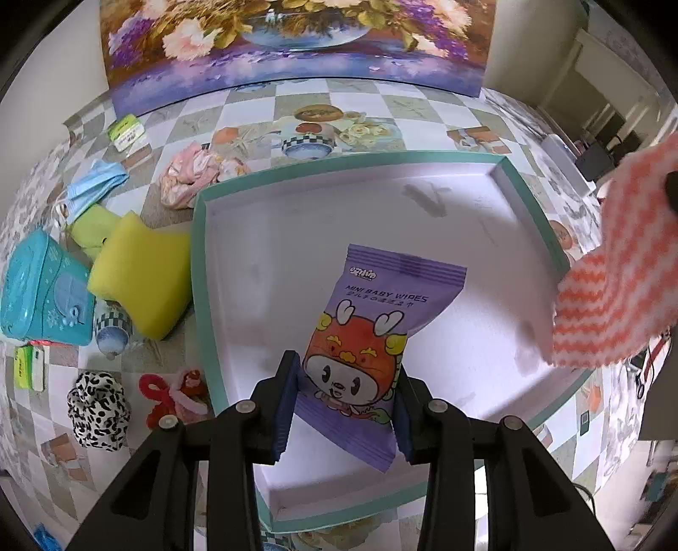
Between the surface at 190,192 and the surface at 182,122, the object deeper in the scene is the surface at 182,122.
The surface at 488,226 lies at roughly 202 millimeters from the camera.
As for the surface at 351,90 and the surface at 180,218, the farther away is the surface at 351,90.
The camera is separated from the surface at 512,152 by 252 millimeters.
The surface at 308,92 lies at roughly 253 millimeters from the camera.
